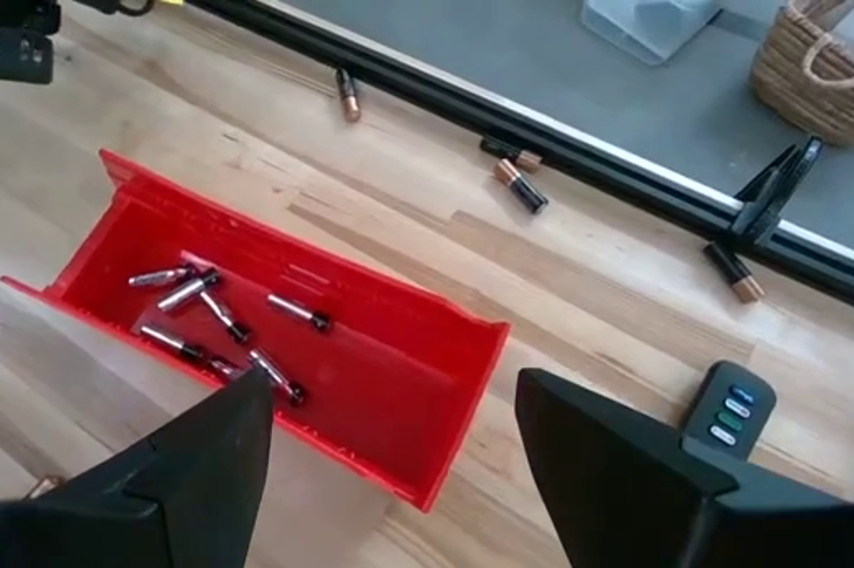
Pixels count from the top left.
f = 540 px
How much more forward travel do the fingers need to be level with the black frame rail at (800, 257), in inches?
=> 10.1 in
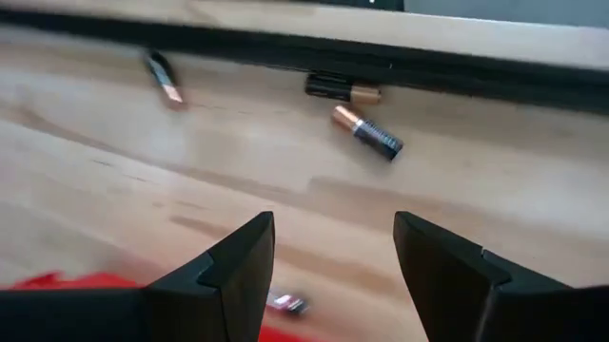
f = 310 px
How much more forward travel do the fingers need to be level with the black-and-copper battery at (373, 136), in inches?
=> 3.6 in
